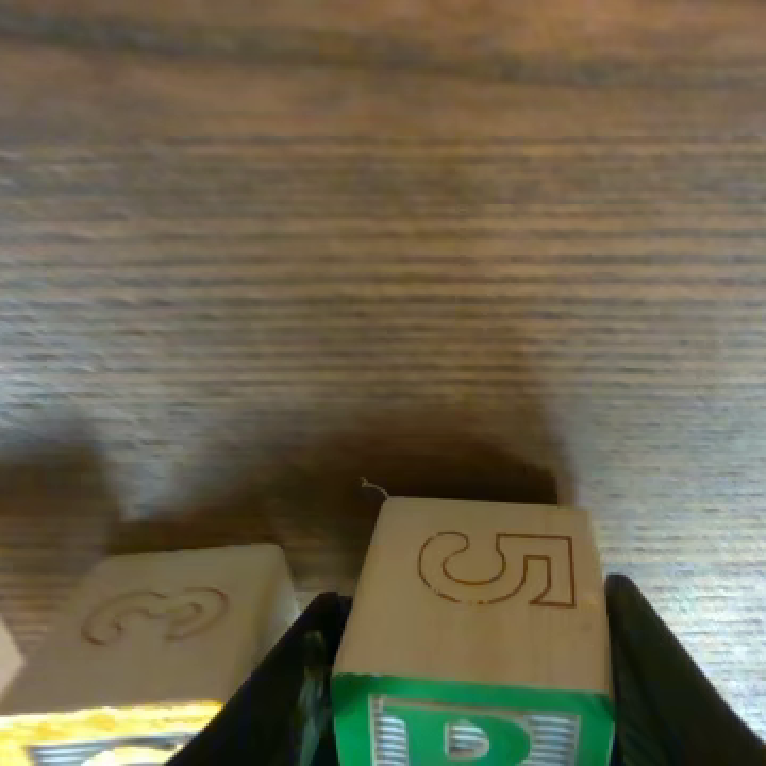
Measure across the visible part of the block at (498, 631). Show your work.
Physical span: about 2.9 cm
Opposite edges: (347, 631), (607, 631)
Span in pixels = 607 - 347 = 260 px
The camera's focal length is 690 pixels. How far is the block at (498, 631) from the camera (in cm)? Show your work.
Distance from the camera = focal length * physical span / span in pixels = 690 * 2.9 / 260 = 7.7 cm
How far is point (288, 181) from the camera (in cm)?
8.5
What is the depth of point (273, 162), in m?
0.084
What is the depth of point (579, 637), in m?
0.077
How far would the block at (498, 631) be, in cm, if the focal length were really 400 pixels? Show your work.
Distance from the camera = focal length * physical span / span in pixels = 400 * 2.9 / 260 = 4.5 cm
